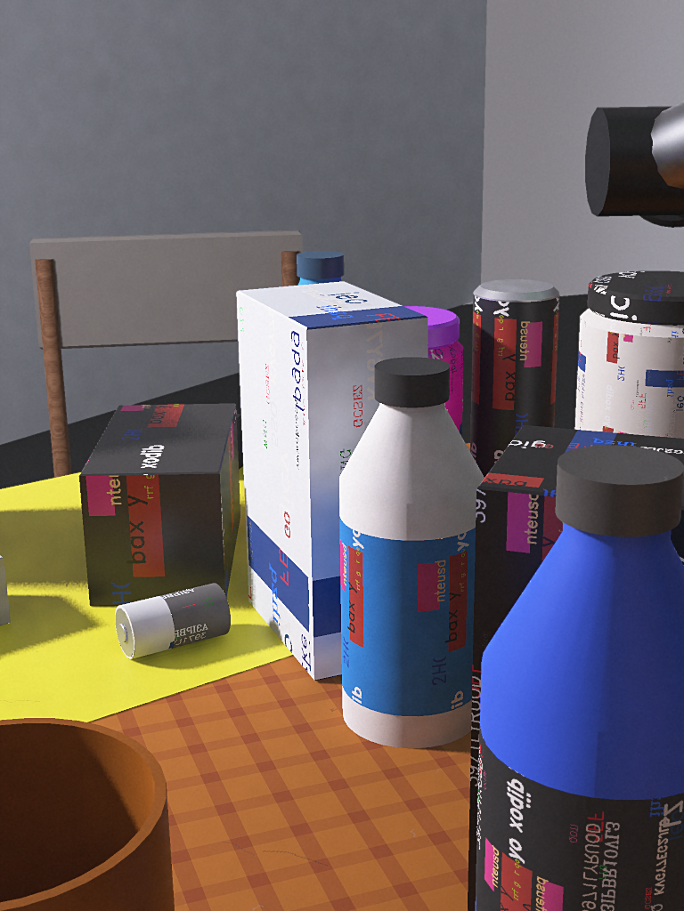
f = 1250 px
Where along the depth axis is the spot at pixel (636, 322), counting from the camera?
Approximately 646mm.
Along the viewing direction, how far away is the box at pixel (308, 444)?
Approximately 537mm.
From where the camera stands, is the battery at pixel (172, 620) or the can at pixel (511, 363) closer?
The battery.
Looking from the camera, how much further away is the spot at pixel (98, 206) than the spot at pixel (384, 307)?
Approximately 3327mm.
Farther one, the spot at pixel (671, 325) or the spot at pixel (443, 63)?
The spot at pixel (443, 63).
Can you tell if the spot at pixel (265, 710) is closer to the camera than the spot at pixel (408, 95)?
Yes.
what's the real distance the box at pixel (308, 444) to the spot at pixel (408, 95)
Approximately 4756mm.
